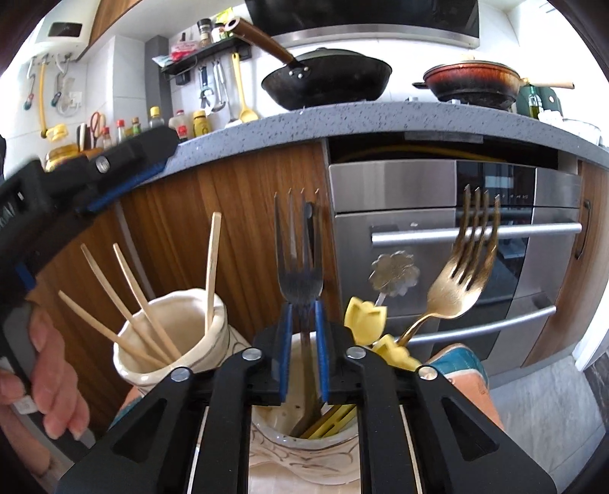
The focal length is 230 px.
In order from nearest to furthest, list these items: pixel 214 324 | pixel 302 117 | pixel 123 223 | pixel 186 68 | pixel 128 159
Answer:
pixel 128 159 < pixel 214 324 < pixel 302 117 < pixel 123 223 < pixel 186 68

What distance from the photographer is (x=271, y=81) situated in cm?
45.9

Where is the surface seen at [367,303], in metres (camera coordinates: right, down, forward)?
(0.035, 0.029, 0.125)

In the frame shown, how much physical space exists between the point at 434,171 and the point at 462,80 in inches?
14.74

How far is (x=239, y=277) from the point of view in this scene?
43.5cm

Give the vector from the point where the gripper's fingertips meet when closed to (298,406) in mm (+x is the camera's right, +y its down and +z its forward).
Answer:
(-7, 101, 46)

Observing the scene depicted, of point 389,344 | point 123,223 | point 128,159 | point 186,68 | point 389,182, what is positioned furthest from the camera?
point 186,68

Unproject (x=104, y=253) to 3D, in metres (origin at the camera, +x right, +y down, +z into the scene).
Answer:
(-0.440, 0.005, 0.375)

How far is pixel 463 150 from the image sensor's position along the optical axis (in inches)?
13.19

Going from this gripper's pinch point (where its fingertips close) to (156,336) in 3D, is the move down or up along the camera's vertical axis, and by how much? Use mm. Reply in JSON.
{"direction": "down", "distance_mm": 24}

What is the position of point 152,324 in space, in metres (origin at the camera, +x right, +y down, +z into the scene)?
(-0.106, 0.051, 0.134)

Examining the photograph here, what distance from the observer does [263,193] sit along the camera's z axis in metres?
0.358

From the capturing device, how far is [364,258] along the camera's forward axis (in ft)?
1.234

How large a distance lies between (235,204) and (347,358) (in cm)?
34.4

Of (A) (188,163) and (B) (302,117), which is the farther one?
(A) (188,163)

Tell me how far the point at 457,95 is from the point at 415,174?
40.5 cm

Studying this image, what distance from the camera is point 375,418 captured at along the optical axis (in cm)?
4.8

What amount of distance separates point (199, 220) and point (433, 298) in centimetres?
39.9

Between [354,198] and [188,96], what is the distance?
95.7 cm

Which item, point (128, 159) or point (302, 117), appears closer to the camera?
point (128, 159)

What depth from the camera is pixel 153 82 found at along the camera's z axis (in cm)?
68.6

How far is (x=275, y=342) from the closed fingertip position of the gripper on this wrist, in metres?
0.045

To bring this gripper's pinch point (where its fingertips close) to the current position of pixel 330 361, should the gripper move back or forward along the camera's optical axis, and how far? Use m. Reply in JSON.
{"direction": "back", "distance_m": 0.054}

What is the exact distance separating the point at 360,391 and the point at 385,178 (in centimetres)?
31.3

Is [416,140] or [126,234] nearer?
[416,140]

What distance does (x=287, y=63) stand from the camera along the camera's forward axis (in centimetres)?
36.4

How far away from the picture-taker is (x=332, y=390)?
6.4 centimetres
